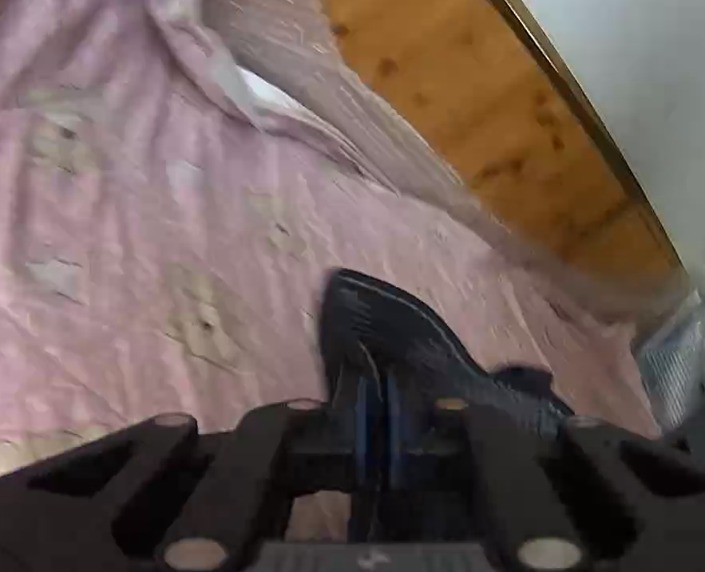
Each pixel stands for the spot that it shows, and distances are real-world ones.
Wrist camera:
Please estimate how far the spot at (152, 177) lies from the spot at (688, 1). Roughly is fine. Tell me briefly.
Roughly 571 millimetres in a straight line.
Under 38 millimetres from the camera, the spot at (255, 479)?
no
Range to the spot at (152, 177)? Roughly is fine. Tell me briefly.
269 millimetres from the camera.
